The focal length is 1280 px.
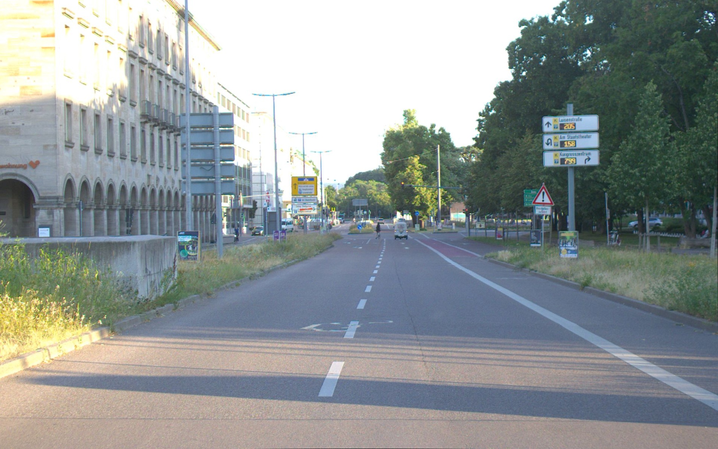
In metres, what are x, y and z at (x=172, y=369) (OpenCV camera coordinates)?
(-1.98, 1.60, 13.79)

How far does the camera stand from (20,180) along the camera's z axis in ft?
224

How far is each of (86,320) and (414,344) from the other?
4378 millimetres

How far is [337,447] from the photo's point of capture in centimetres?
888

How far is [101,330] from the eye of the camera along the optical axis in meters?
16.1

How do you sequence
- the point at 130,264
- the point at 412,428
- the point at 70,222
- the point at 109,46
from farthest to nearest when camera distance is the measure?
the point at 109,46, the point at 70,222, the point at 130,264, the point at 412,428

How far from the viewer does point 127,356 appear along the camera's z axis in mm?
15033

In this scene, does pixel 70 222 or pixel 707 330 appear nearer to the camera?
pixel 707 330

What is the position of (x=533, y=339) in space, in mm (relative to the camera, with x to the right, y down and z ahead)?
(2469, 1656, 17832)

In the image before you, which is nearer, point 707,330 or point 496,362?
point 496,362

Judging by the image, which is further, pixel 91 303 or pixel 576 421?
pixel 91 303

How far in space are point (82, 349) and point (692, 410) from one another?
7.10 m

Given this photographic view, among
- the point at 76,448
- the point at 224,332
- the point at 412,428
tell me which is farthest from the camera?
the point at 224,332

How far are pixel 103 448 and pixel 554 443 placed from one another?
3.16 m

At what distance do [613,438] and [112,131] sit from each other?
71.8 m

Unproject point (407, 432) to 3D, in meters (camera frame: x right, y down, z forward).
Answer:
(0.38, 1.57, 9.49)

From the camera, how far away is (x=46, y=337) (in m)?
15.0

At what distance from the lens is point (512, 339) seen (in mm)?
17898

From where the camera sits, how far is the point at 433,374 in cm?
1340

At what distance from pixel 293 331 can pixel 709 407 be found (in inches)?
346

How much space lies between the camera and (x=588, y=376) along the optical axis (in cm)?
1342

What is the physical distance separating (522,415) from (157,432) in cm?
302

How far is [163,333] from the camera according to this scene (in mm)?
18257
